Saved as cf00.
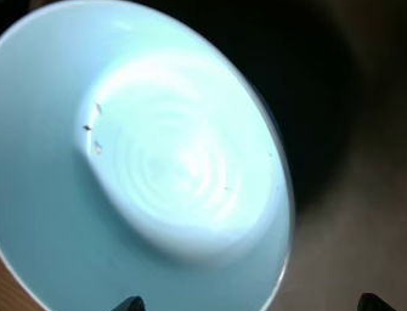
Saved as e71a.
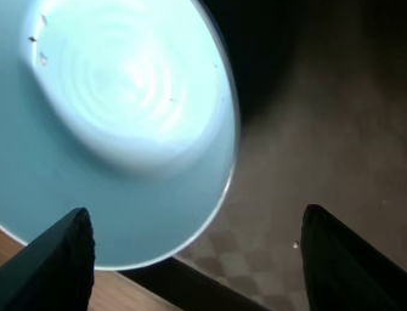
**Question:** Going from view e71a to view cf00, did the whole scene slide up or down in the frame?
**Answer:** Down.

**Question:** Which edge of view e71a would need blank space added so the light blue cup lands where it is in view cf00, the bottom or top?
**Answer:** Top.

